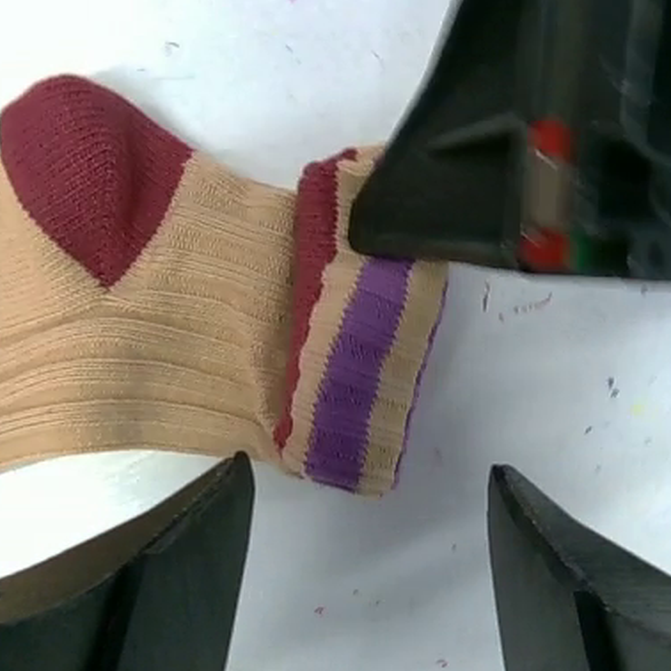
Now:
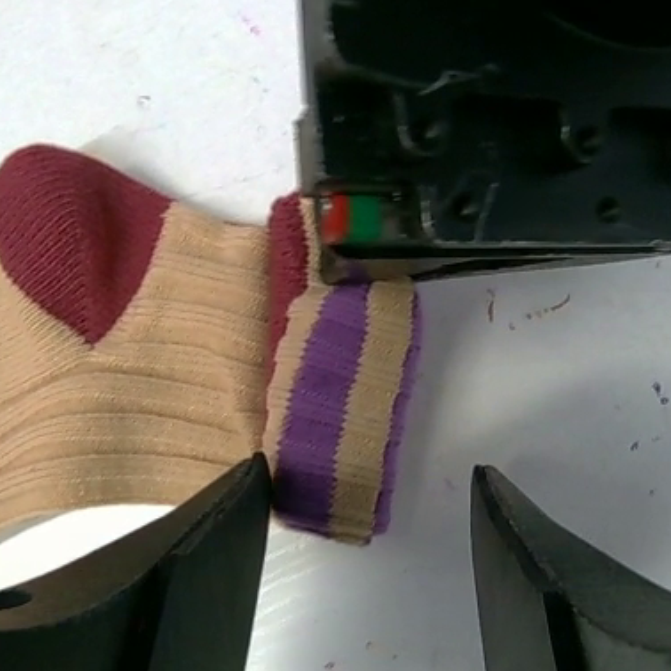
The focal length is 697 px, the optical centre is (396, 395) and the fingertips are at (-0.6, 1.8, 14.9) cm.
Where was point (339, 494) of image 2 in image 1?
[369, 455]
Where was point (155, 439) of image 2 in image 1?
[167, 387]
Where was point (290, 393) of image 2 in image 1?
[327, 358]
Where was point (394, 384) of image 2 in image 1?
[420, 357]
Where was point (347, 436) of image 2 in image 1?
[379, 402]
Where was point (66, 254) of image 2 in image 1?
[92, 194]
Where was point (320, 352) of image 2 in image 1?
[358, 322]
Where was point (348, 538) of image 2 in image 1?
[370, 493]
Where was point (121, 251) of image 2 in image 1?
[141, 195]
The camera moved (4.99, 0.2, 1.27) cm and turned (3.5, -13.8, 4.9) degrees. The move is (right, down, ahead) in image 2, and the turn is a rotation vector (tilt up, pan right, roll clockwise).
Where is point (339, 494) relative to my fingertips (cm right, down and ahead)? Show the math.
Match in image 1: (369, 455)
Lens distortion: small
Corrected for the turn = (369, 455) rotated by (-3.5, 13.8, -4.9) degrees = (546, 495)
Parallax in x = 546 - 339 = 207 px
Pixels from centre = 546 - 396 = 150 px
Depth = (focal length · move right - pixels from centre · move ahead) / parallax = (697 · 4.99 - 150 · 1.27) / 207 = (3478.03 - 190.5) / 207 = 3287.53 / 207 = 15.9 cm
Right of the camera = (x - centre x) · depth / focal length = (339 - 396) · 15.9 / 697 = -1.3 cm
Down from the camera = (y - centre y) · depth / focal length = (494 - 395) · 15.9 / 697 = 2.3 cm
Offset = (right, down, depth) - fingertips = (-1.3, 2.3, 15.9) - (-0.6, 1.8, 14.9) = (-0.7, 0.5, 1.0) cm
Between the fingers? maybe
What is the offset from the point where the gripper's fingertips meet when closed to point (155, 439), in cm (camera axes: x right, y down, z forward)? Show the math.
Match in image 1: (167, 387)
Lens distortion: small
Corrected for the turn = (167, 387) rotated by (-3.5, 13.8, -4.9) degrees = (344, 441)
Parallax in x = 344 - 155 = 189 px
Pixels from centre = 344 - 396 = -52 px
Depth = (focal length · move right - pixels from centre · move ahead) / parallax = (697 · 4.99 - (-52) · 1.27) / 189 = (3478.03 - (-66.04)) / 189 = 3544.07 / 189 = 18.8 cm
Right of the camera = (x - centre x) · depth / focal length = (155 - 396) · 18.8 / 697 = -6.5 cm
Down from the camera = (y - centre y) · depth / focal length = (439 - 395) · 18.8 / 697 = 1.2 cm
Offset = (right, down, depth) - fingertips = (-6.5, 1.2, 18.8) - (-0.6, 1.8, 14.9) = (-5.9, -0.6, 3.9) cm
Between the fingers? no
